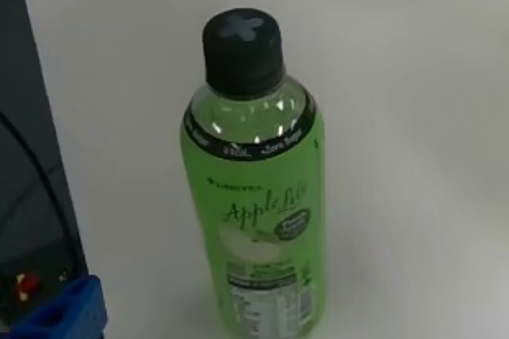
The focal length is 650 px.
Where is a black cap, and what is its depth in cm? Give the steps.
Location: (240, 53)
Edges: (239, 8), (247, 97)
Span in pixels = sqrt((247 - 239)^2 + (97 - 8)^2) = 89 px
Real span ≈ 3.5 cm
Distance = focal length * real span / span in pixels = 650 * 3.5 / 89 = 25.6 cm
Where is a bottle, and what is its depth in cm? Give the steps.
Location: (253, 155)
Edges: (188, 176), (323, 174)
Span in pixels = sqrt((323 - 188)^2 + (176 - 174)^2) = 135 px
Real span ≈ 5.8 cm
Distance = focal length * real span / span in pixels = 650 * 5.8 / 135 = 27.9 cm
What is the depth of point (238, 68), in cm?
24.1
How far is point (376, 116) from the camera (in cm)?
50.3
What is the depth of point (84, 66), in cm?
53.6
